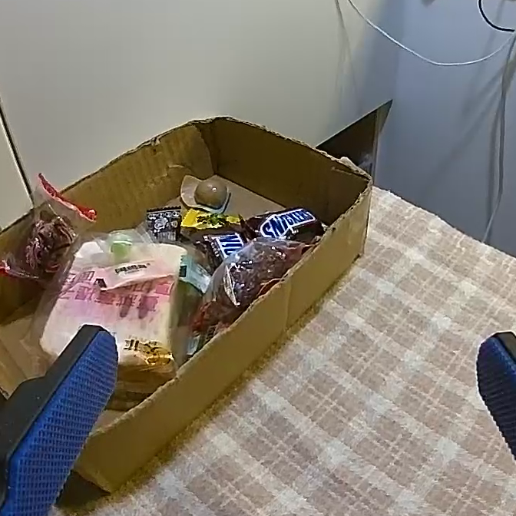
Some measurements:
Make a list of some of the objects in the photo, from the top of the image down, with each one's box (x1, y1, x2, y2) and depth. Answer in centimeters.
1. Snickers candy bar: [246, 208, 324, 243]; 33.1 cm
2. Snickers candy bar: [196, 231, 247, 270]; 30.9 cm
3. clear plastic snack bag: [192, 238, 311, 338]; 26.1 cm

